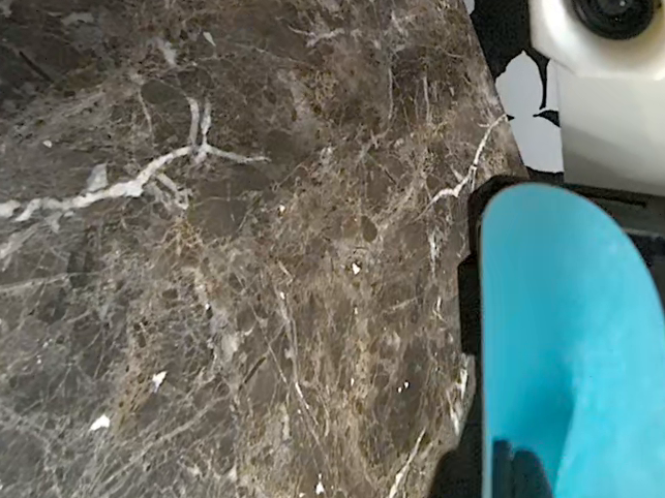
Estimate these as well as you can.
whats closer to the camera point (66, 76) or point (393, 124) Point (66, 76)
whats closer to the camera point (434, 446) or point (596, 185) Point (596, 185)
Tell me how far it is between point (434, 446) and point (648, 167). Around 36.2 centimeters
